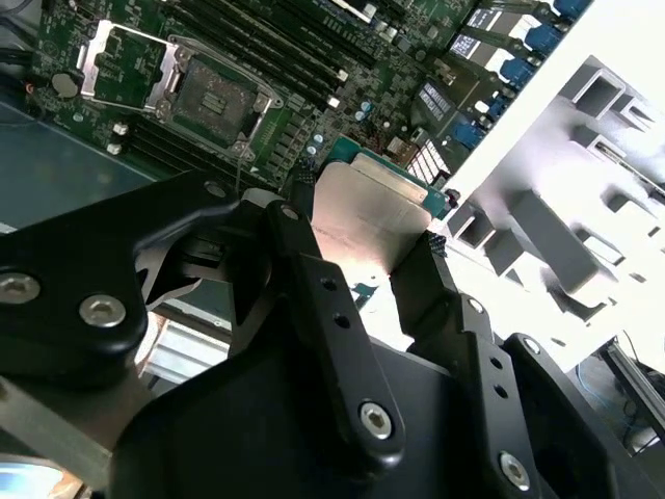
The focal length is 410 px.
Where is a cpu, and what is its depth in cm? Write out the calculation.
Position in the image: (369, 213)
Edge pixels: (314, 191), (411, 249)
Size in the image = sqrt((411 - 314)^2 + (249 - 191)^2) = 113 px
True size: about 4.1 cm
Depth = focal length * true size / size in the image = 410 * 4.1 / 113 = 14.9 cm
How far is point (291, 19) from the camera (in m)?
0.32
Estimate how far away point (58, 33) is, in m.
0.33
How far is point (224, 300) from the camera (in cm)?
30.2
